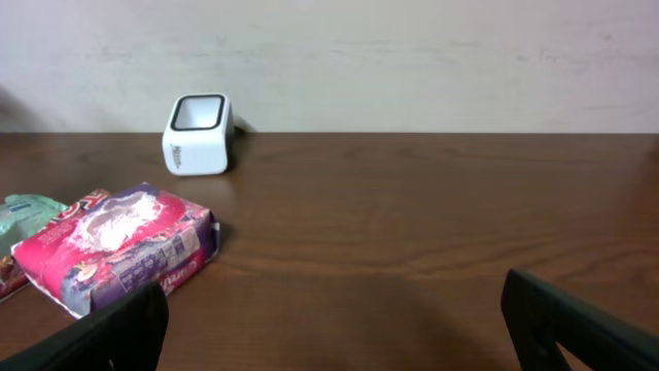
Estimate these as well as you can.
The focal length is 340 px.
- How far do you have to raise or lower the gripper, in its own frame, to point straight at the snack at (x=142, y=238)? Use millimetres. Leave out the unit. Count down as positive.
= 89
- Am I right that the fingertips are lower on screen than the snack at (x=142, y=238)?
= yes
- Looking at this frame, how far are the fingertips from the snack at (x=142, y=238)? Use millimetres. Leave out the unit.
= 245
